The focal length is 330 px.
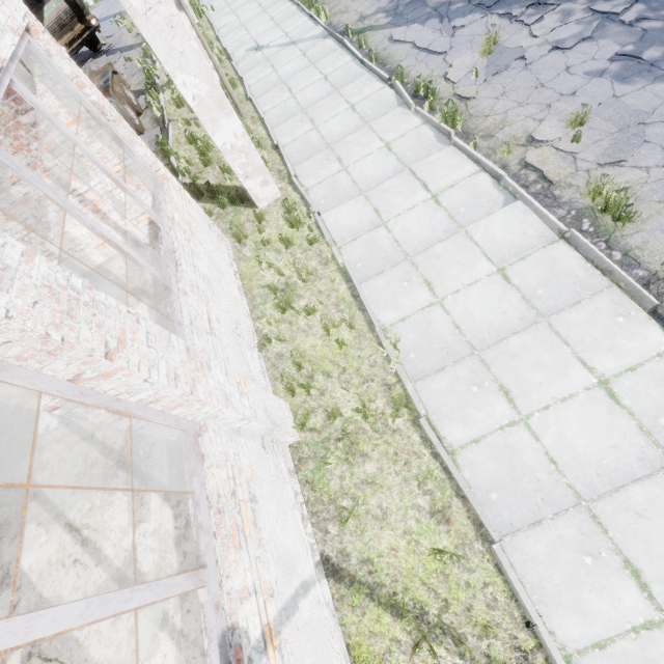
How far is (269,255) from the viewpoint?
6414 millimetres

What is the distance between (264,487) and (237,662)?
1.49 m

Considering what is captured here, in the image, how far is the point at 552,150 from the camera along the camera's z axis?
5.70 meters

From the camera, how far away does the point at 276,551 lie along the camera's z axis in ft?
10.9

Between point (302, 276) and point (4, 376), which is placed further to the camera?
point (302, 276)

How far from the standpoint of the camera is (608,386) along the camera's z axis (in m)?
3.95

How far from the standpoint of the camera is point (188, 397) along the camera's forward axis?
2910 mm

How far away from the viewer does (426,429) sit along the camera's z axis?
4.25 m

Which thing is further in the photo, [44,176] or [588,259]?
[44,176]

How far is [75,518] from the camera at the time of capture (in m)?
4.10

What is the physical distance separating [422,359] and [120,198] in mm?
5687

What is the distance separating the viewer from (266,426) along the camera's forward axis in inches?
160

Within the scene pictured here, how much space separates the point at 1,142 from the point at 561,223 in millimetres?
8035

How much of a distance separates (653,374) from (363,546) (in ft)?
13.0

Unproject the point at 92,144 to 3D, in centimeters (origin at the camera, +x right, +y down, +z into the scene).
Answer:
(-358, -280, 496)

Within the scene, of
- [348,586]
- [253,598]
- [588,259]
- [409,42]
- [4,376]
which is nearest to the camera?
[4,376]

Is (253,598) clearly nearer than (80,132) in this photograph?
Yes

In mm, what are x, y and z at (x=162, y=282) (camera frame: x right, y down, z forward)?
(-2104, -611, 4117)

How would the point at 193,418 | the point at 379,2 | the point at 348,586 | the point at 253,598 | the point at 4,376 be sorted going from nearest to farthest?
the point at 4,376 → the point at 253,598 → the point at 193,418 → the point at 348,586 → the point at 379,2

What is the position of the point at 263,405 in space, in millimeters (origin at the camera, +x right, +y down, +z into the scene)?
(-879, 932, 4230)

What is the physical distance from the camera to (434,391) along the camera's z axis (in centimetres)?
457

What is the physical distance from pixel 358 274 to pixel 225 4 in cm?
1722

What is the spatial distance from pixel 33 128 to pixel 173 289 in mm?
3140
